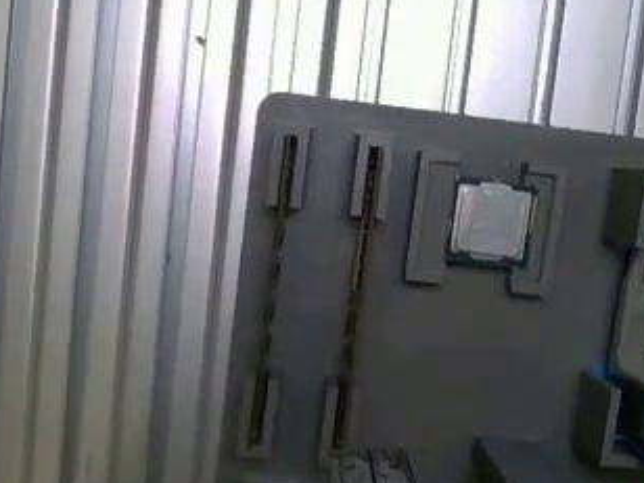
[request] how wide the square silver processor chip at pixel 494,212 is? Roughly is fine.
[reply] 3 cm
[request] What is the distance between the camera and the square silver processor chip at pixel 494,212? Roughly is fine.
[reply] 36 cm
